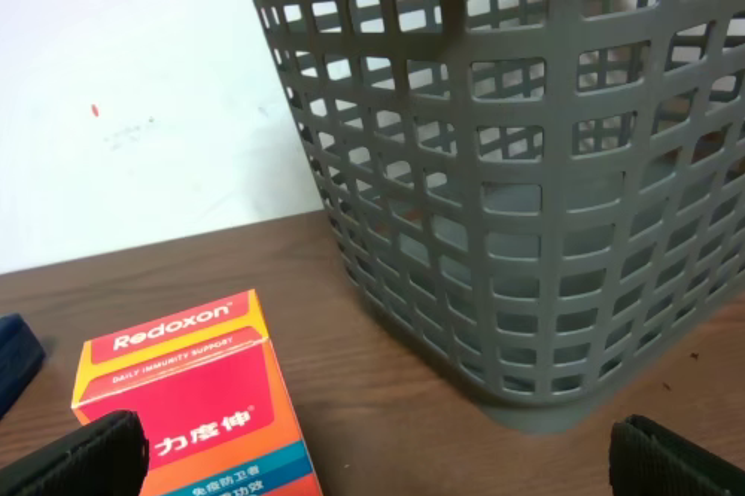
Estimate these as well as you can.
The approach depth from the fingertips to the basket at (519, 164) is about ninety-nine millimetres.
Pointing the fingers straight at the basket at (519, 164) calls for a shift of fifty millimetres right and thirty millimetres up.
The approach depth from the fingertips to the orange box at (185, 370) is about sixty-four millimetres.
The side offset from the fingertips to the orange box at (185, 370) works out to sixty-seven millimetres left.
